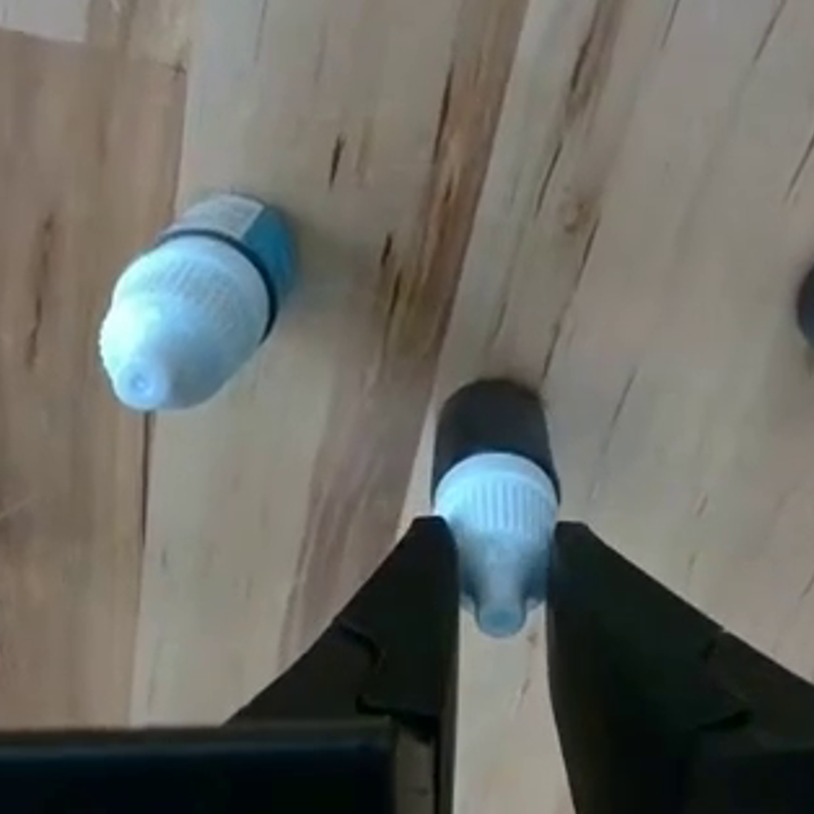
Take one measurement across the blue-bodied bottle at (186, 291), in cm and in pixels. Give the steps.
Real size ≈ 1.7 cm
Endpoints: (143, 252), (252, 352)
Size in pixels = √((252 − 143)² + (352 − 252)²) = 148 px
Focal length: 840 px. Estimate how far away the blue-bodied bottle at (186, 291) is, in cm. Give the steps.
Depth = focal length × real size ÷ size in pixels = 840 × 1.7 ÷ 148 = 9.6 cm
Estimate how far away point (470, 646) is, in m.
0.16
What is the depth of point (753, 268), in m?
0.13
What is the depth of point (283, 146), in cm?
12.1
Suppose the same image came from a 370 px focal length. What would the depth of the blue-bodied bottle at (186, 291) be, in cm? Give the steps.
Depth = focal length × real size ÷ size in pixels = 370 × 1.7 ÷ 148 = 4.2 cm
